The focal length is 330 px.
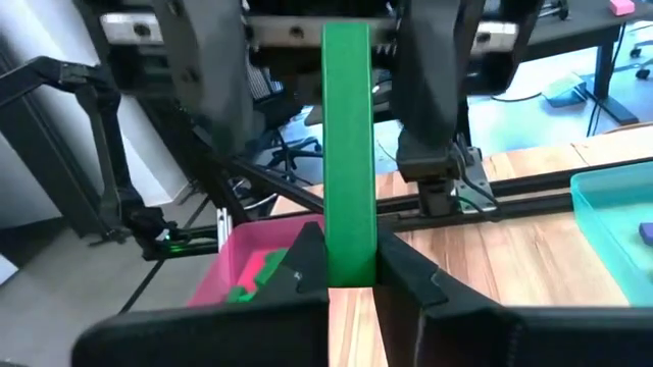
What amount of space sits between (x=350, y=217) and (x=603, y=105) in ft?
8.639

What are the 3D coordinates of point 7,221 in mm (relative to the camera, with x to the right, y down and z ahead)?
(-3255, 381, 3281)

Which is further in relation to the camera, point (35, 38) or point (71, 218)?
point (71, 218)

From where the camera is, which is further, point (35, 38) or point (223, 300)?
point (35, 38)

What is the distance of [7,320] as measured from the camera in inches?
88.72

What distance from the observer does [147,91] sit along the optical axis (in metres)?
0.147

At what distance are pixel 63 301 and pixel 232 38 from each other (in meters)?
2.933

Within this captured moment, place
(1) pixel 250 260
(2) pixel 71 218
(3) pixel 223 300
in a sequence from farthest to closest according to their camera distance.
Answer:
(2) pixel 71 218 > (1) pixel 250 260 > (3) pixel 223 300

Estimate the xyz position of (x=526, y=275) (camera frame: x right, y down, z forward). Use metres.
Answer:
(0.248, 0.118, 0.421)

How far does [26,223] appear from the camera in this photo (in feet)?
11.076

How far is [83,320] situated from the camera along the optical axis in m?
1.998

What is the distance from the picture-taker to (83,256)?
268.4cm

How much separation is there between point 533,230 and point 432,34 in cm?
46.5

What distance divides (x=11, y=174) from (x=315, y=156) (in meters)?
2.785

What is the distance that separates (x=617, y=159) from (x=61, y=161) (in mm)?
3254

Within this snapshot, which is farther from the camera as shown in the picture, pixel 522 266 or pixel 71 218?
pixel 71 218

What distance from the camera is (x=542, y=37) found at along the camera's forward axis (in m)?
0.689

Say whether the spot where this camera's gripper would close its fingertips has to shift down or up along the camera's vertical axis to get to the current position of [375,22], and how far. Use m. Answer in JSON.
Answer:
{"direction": "up", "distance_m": 0.082}

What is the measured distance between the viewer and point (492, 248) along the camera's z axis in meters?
0.471

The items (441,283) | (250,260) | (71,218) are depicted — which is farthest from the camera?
(71,218)

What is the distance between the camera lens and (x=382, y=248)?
8.8 cm

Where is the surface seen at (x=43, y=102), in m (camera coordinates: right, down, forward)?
(-2.130, -0.597, 2.408)

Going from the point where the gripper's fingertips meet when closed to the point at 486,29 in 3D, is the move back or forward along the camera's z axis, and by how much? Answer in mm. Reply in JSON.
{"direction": "forward", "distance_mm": 29}

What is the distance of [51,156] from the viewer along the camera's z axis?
2.512 metres

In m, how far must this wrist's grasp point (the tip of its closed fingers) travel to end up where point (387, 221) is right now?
0.465

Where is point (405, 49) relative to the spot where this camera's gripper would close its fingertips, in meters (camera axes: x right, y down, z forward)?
(0.015, -0.065, 0.006)

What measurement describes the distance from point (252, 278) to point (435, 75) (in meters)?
0.544
